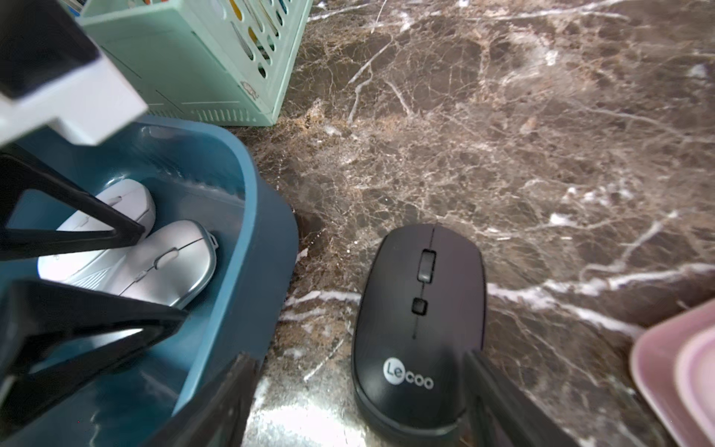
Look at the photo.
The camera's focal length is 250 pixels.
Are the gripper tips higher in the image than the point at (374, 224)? No.
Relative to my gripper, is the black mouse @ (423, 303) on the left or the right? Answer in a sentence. Relative to the end effector, the black mouse @ (423, 303) falls on the right.
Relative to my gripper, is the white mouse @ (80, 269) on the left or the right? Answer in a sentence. Relative to the end effector, the white mouse @ (80, 269) falls on the left.
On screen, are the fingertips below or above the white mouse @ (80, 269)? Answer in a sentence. The fingertips appear below the white mouse @ (80, 269) in the picture.
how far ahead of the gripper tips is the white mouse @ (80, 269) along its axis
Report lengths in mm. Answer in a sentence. In the gripper's forward direction, the gap from the tips to the white mouse @ (80, 269) measures 78 millimeters.
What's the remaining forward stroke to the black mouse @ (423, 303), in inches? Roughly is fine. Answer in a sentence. Along where the gripper points, the separation between its tips and the black mouse @ (423, 303) is 1 inch.
